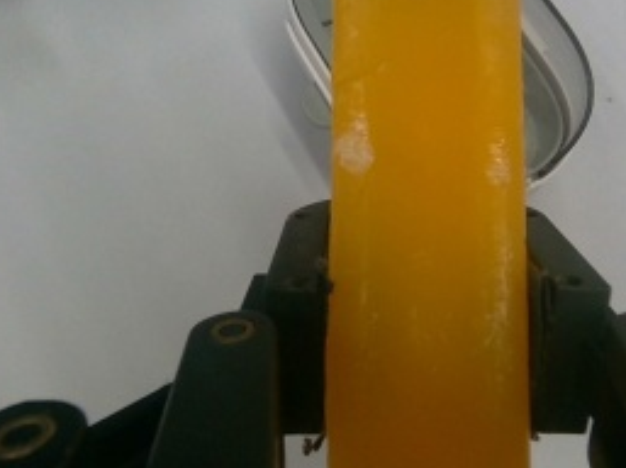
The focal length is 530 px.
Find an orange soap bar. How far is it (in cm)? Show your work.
Position in the image: (427, 369)
Edge pixels: (332, 236), (522, 234)
Size in pixels = sqrt((522 - 332)**2 + (236 - 234)**2) = 190 px
Physical size ~ 2.8 cm
Distance = focal length * physical size / size in pixels = 530 * 2.8 / 190 = 7.8 cm
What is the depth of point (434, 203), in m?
0.079
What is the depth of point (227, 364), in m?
0.064
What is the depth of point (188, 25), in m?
0.253
